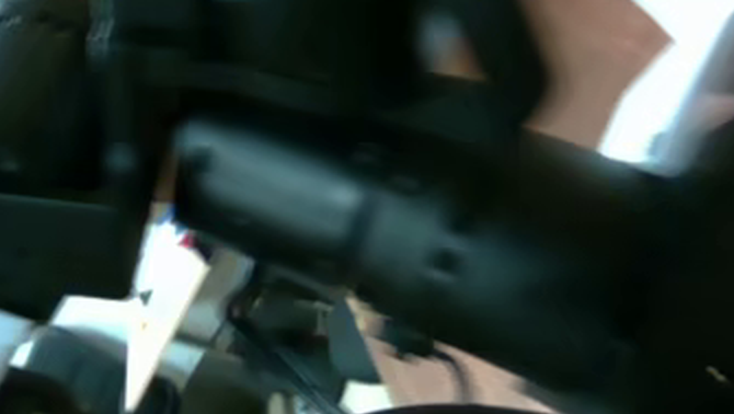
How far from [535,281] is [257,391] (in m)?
2.877

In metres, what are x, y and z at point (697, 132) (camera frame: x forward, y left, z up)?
(0.155, -0.065, 0.014)

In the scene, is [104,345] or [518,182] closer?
[518,182]

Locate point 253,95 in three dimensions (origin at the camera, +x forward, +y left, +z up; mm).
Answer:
(153, 25, 24)

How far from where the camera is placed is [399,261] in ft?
0.514

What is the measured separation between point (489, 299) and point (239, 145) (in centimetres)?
6.4

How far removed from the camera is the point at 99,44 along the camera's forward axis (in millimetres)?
146

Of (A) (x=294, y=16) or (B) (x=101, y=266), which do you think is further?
(B) (x=101, y=266)

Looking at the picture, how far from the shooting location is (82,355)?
9.006 feet

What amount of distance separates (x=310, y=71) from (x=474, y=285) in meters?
0.056

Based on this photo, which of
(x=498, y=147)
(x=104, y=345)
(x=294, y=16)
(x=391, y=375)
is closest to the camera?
(x=294, y=16)

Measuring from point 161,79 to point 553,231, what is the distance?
87 millimetres

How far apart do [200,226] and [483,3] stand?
0.082m

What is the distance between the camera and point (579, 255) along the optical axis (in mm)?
149

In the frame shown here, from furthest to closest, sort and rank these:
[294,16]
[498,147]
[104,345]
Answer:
1. [104,345]
2. [498,147]
3. [294,16]

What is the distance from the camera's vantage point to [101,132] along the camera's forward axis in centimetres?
16.0

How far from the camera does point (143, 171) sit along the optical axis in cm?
16.1

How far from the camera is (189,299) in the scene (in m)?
2.154

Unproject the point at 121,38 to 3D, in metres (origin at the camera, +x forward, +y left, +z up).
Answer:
(0.144, 0.051, 0.035)

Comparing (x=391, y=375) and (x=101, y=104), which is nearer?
(x=101, y=104)

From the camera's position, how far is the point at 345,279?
0.165 m

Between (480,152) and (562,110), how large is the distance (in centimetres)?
60.6

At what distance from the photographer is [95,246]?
16.0 centimetres
